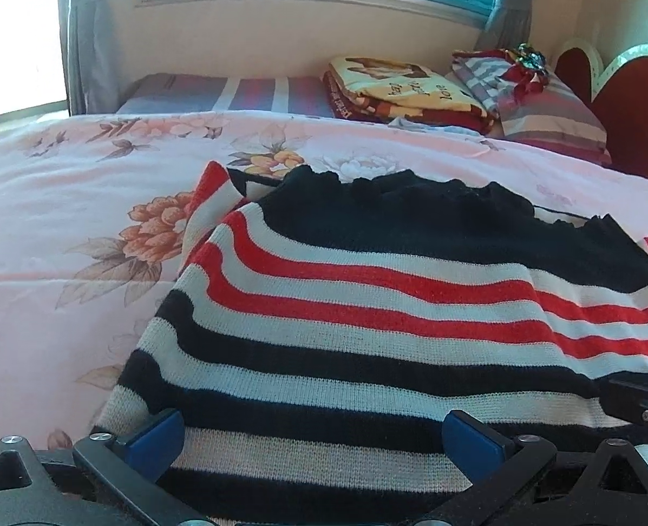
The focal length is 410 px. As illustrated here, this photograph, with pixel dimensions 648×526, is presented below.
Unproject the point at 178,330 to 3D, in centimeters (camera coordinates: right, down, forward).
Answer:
(-6.5, 2.9, 17.1)

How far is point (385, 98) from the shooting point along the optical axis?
3.845 feet

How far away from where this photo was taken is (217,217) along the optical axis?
257mm

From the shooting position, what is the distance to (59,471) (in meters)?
0.07

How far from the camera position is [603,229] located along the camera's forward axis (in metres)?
0.32

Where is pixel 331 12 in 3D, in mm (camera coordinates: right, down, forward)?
(36, -1097, 1518)

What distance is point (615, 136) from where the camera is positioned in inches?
50.37

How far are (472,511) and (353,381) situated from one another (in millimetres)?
115

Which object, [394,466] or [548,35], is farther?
[548,35]

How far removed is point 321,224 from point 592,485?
0.758 feet

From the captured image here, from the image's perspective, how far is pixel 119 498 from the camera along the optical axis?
63 millimetres

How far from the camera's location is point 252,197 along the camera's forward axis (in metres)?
0.29

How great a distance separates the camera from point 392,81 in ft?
4.26

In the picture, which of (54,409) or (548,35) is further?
(548,35)

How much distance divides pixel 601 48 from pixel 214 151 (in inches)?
76.15

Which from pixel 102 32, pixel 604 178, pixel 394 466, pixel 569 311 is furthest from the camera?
pixel 102 32

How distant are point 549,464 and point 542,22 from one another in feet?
7.02

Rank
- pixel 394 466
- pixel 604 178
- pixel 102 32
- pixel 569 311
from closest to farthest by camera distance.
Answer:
pixel 394 466
pixel 569 311
pixel 604 178
pixel 102 32

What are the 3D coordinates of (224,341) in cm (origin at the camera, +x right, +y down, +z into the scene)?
(-4.6, 3.6, 18.2)

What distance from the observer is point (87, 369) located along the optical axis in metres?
0.19

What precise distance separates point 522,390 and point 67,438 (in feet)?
0.75

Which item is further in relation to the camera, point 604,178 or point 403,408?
point 604,178

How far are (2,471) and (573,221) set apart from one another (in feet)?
1.46
